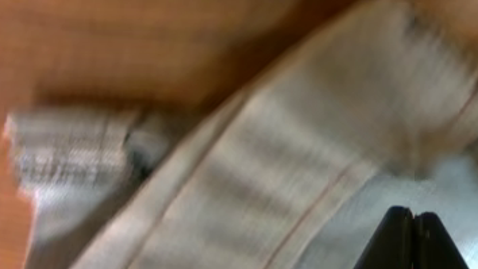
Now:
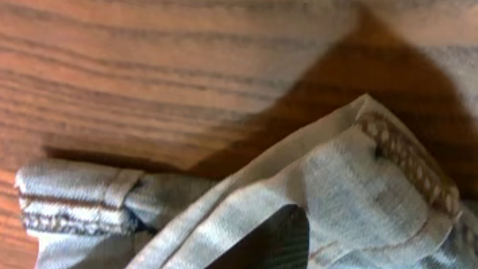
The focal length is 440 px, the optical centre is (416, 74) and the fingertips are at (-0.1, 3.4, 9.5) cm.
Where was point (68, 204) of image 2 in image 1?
[64, 148]
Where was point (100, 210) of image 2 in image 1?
[100, 150]
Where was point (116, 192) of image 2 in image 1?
[118, 129]
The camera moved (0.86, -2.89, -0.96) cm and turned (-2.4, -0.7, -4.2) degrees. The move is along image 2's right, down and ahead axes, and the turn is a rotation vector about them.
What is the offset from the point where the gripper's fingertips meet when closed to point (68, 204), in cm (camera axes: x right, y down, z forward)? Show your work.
Match in image 1: (64, 148)
Lens distortion: small
Without the rotation = (64, 148) rotated by (2.4, 0.7, 4.2) degrees = (71, 103)
Parallax in y = 103 - 204 = -101 px
Pixels from centre = 103 - 74 = 29 px
Depth = (focal length * move down - pixels from centre * move ahead) / parallax = (440 * (-2.89) - 29 * (-0.96)) / (-101) = (-1271.6 - (-27.84)) / (-101) = -1243.76 / (-101) = 12.3 cm
Right of the camera ~ -9.9 cm
Down from the camera ~ 3.7 cm
From the fingertips = (right, down, depth) - fingertips = (-9.9, 3.7, 12.3) - (-0.1, 3.4, 9.5) = (-9.8, 0.3, 2.8) cm
Is that point where the fingertips would close? no
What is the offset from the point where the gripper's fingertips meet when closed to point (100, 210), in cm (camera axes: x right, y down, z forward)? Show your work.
Match in image 1: (100, 150)
Lens distortion: small
Without the rotation = (100, 150) rotated by (2.4, 0.7, 4.2) degrees = (106, 108)
Parallax in y = 108 - 210 = -102 px
Pixels from centre = 108 - 74 = 34 px
Depth = (focal length * move down - pixels from centre * move ahead) / parallax = (440 * (-2.89) - 34 * (-0.96)) / (-102) = (-1271.6 - (-32.64)) / (-102) = -1238.96 / (-102) = 12.1 cm
Right of the camera = (x - centre x) * depth / focal length = (100 - 416) * 12.1 / 440 = -8.7 cm
Down from the camera = (y - centre y) * depth / focal length = (210 - 74) * 12.1 / 440 = 3.7 cm
From the fingertips = (right, down, depth) - fingertips = (-8.7, 3.7, 12.1) - (-0.1, 3.4, 9.5) = (-8.6, 0.3, 2.6) cm
Is that point where the fingertips would close? no
